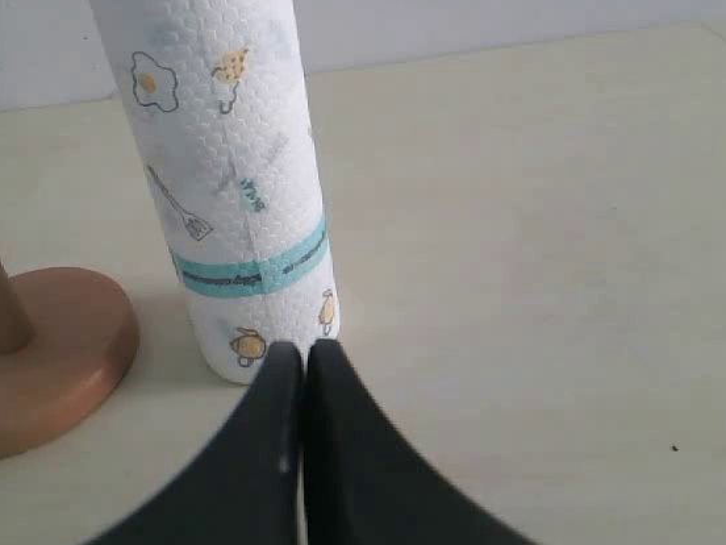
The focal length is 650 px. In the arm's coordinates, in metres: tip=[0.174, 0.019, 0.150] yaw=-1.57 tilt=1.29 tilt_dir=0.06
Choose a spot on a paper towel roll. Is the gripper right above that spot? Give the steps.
Paper towel roll: pixel (190, 0)
Spot straight below the gripper: below the image
Gap right in the image ≈ -0.040 m
Gap up in the image ≈ 0.157 m
Image right, in the arm's axes = (cos(yaw), sin(yaw)) = (cos(-1.57), sin(-1.57)) = (0.001, -1.000)
Image up, in the arm's axes = (-sin(yaw), cos(yaw)) = (1.000, 0.001)
Move = gap right * image right + gap up * image up = -0.040 * (0.001, -1.000) + 0.157 * (1.000, 0.001) = (0.157, 0.040) m
Goal = tip + move = (0.174, 0.019) + (0.157, 0.040) = (0.331, 0.059) m
Distance to move = sqrt(0.157^2 + 0.040^2) = 0.162 m
Lined up (within 0.02 m)? 0.162 >= 0.02, so no
